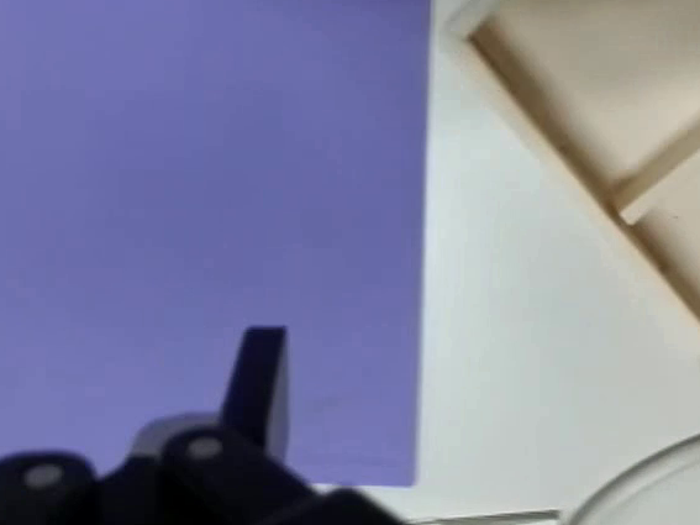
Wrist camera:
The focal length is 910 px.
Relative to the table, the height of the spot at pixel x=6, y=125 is 0.0 in.
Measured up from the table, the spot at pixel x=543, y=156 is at 0.6 in.
